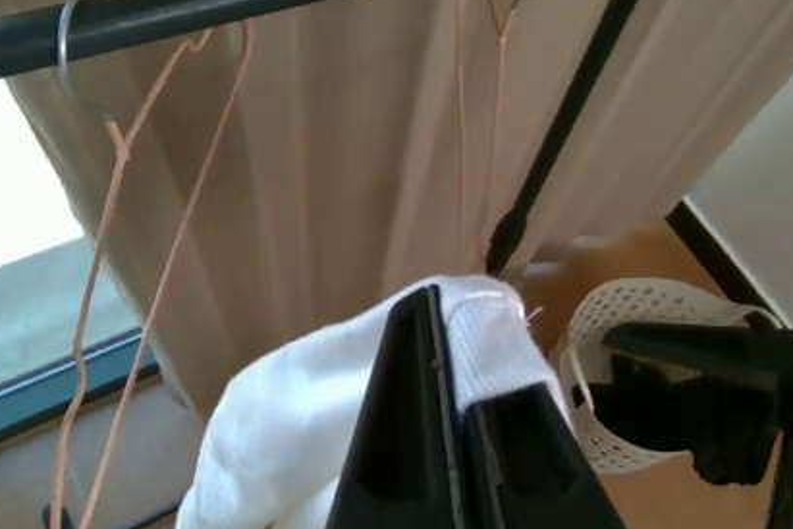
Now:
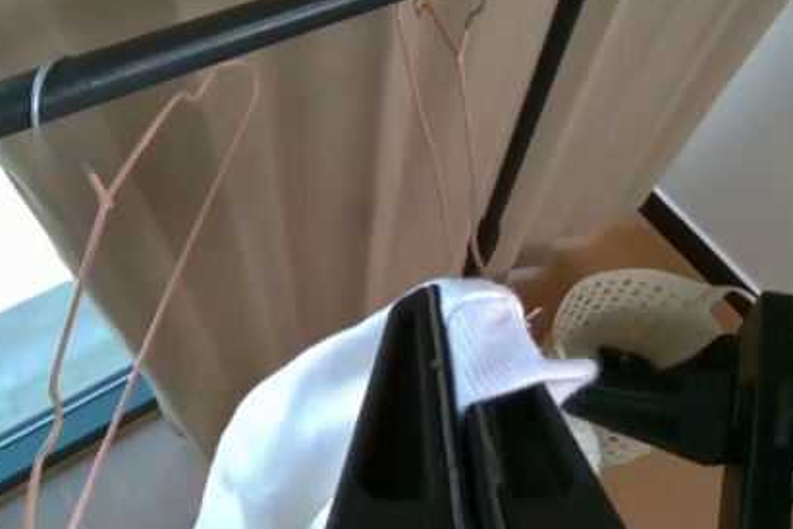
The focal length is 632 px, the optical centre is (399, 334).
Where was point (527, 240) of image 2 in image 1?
[548, 235]
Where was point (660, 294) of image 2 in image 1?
[680, 307]
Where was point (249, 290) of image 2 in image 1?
[265, 261]
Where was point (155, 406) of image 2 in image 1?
[157, 370]
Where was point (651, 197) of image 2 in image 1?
[679, 206]
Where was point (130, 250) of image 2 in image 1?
[148, 209]
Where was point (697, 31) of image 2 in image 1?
[747, 39]
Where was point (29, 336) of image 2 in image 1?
[41, 289]
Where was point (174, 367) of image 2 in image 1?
[179, 333]
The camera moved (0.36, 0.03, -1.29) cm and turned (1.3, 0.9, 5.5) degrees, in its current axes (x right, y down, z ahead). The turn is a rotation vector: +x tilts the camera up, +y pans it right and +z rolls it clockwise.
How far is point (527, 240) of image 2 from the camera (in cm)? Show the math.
In image 1: (548, 235)
Lens distortion: small
With the camera's turn undone = (548, 235) rotated by (-1.3, -0.9, -5.5) degrees = (528, 237)
Shift in y = 237 - 240 = -3 px, too small to triangulate
Depth: about 150.1 cm
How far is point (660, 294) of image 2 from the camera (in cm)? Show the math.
In image 1: (680, 307)
Lens distortion: small
With the camera's turn undone = (680, 307) rotated by (-1.3, -0.9, -5.5) degrees = (665, 295)
Shift in x = 665 - 660 = 5 px, too small to triangulate
Depth: about 138.8 cm
